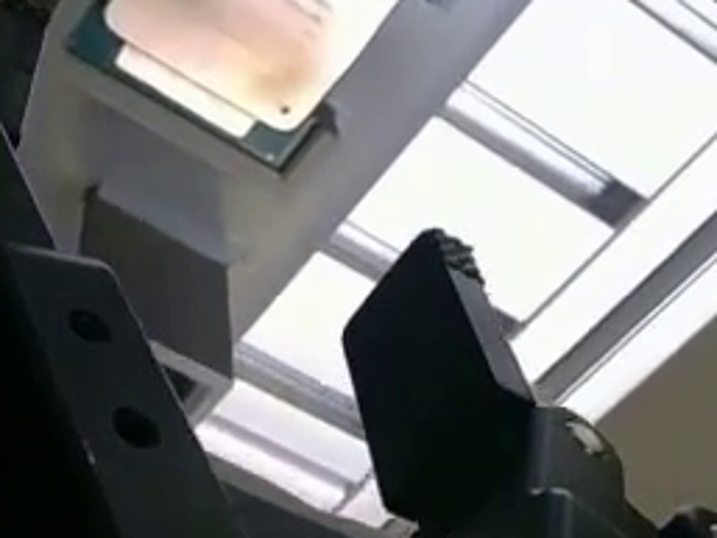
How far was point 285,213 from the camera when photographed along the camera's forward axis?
227 millimetres

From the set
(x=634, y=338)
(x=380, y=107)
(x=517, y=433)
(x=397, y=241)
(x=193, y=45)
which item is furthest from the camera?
(x=634, y=338)

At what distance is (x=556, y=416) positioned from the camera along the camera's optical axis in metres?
0.126

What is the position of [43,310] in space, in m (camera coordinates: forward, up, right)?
(0.082, -0.003, -0.024)

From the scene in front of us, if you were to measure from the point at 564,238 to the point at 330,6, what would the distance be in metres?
0.089

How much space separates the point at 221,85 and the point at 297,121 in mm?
16

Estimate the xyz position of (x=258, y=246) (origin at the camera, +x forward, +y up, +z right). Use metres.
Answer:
(0.231, 0.005, -0.021)

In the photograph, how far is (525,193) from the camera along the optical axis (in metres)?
0.243

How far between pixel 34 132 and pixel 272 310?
7.0 cm

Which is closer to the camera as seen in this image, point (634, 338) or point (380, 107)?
point (380, 107)

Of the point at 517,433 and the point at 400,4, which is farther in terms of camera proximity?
the point at 400,4

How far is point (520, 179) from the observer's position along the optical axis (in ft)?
0.791

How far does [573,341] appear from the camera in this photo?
0.884 feet

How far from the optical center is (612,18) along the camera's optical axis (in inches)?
8.76

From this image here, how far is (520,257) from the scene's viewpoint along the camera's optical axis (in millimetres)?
253

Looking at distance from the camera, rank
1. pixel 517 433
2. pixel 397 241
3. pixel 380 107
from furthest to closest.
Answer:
pixel 397 241, pixel 380 107, pixel 517 433

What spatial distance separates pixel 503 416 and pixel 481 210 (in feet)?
0.395

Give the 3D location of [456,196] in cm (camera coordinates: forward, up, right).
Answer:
(24.1, 1.6, 2.0)

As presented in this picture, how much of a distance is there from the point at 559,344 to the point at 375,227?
0.057 metres

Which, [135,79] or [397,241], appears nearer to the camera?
[135,79]

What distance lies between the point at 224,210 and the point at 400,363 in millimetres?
88

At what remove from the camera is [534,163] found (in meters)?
0.240

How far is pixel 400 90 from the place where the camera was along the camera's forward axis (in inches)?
8.44
